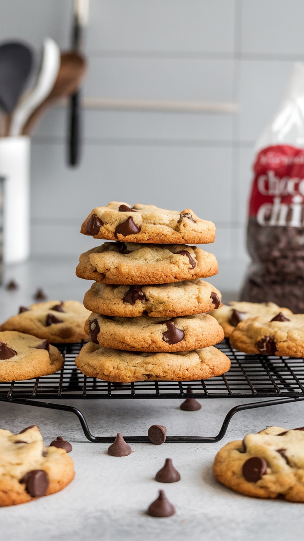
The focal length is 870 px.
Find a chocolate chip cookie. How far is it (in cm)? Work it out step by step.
Pixel: (150, 364)
Opposite edges: (76, 363), (229, 365)
Size in pixels = sqrt((229 - 76)^2 + (365 - 363)^2) = 153 px
True size: about 9.2 cm
Distance = focal length * true size / size in pixels = 870 * 9.2 / 153 = 52.3 cm
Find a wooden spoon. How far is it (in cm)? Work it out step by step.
Pixel: (60, 85)
Opposite edges: (24, 134), (82, 55)
Size in pixels = sqrt((82 - 24)^2 + (134 - 55)^2) = 98 px
True size: about 10.3 cm
Distance = focal length * true size / size in pixels = 870 * 10.3 / 98 = 91.4 cm
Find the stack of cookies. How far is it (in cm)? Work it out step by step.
Pixel: (150, 297)
Opposite edges: (138, 204), (160, 378)
Size in pixels = sqrt((160 - 138)^2 + (378 - 204)^2) = 175 px
True size: about 10.6 cm
Distance = focal length * true size / size in pixels = 870 * 10.6 / 175 = 52.7 cm
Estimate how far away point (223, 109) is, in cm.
96.7
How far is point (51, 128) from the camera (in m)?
0.979
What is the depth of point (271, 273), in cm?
70.0
